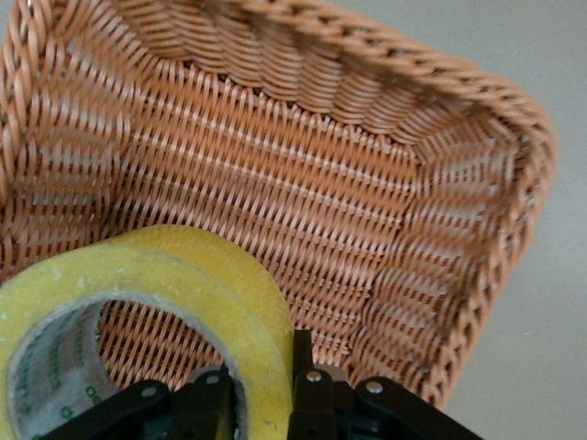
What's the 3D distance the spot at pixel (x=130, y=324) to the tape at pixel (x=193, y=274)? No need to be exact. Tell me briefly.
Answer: Just about 14 cm.
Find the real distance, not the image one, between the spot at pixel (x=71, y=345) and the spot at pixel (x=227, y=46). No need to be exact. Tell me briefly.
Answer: Straight line: 15 cm.
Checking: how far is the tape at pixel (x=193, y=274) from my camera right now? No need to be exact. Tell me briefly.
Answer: Estimated at 11 cm.
